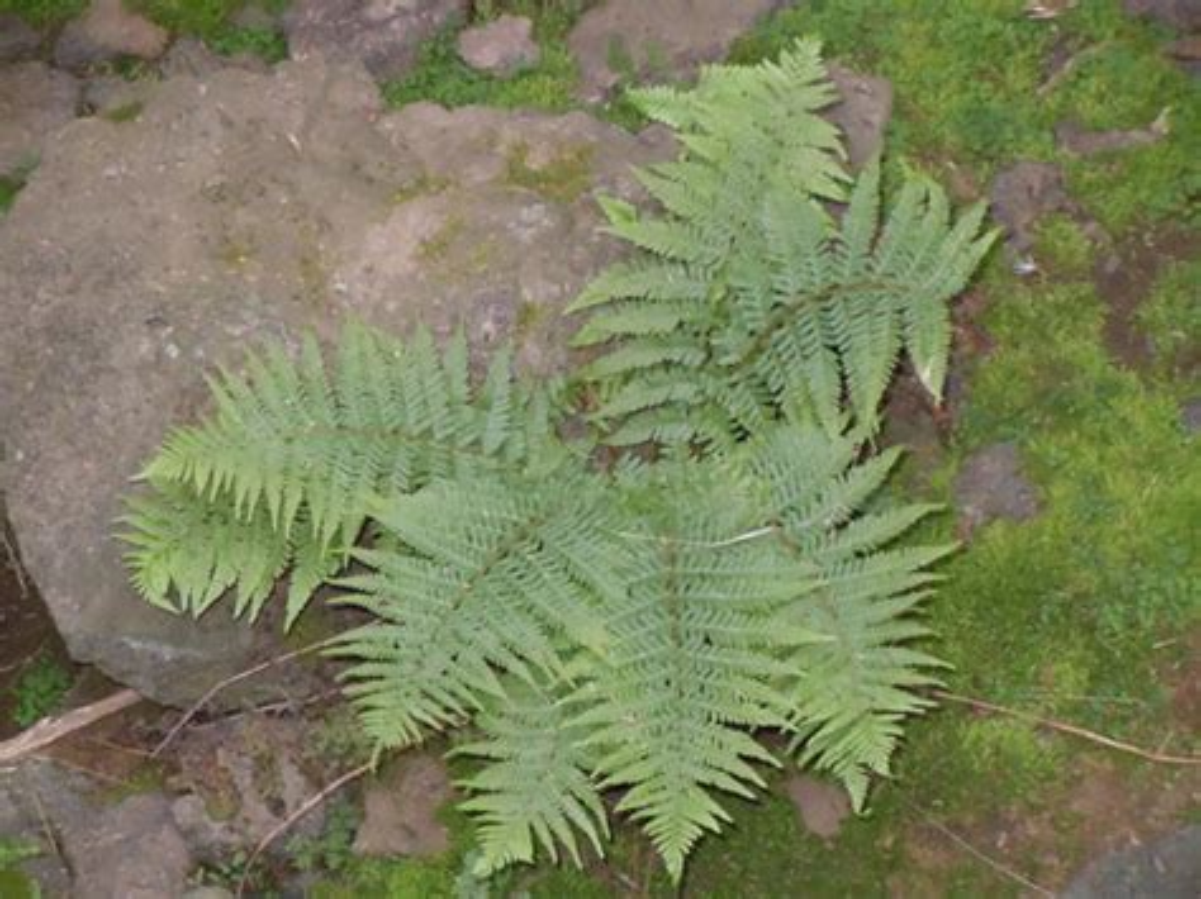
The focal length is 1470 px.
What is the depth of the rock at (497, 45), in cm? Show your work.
Edge pixels: (455, 46), (538, 46)
Physical span ≈ 34.9 cm
Apparent span = 538 - 455 = 83 px
Depth = focal length * physical span / apparent span = 1470 * 34.9 / 83 = 618.1 cm
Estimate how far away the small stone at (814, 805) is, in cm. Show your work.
Edge pixels: (817, 776), (817, 836)
Physical span ≈ 20.2 cm
Apparent span = 836 - 776 = 60 px
Depth = focal length * physical span / apparent span = 1470 * 20.2 / 60 = 494.9 cm
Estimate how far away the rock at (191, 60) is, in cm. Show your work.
Edge pixels: (159, 64), (224, 60)
Physical span ≈ 28.1 cm
Apparent span = sqrt((224 - 159)^2 + (64 - 60)^2) = 65 px
Depth = focal length * physical span / apparent span = 1470 * 28.1 / 65 = 635.5 cm
